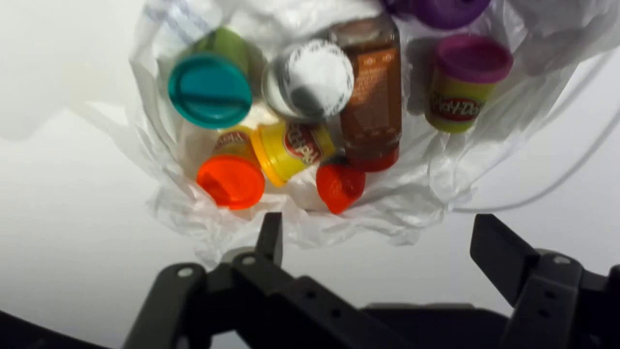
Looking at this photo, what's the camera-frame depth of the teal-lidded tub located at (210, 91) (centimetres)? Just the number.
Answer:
22.2
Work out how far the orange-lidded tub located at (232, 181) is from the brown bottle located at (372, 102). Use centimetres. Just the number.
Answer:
11.9
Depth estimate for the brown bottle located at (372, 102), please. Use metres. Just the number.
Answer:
0.232
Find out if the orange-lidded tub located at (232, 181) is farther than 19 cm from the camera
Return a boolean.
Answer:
True
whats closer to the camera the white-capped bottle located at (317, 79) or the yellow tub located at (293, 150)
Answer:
white-capped bottle
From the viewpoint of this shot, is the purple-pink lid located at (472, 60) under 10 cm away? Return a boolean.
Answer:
False
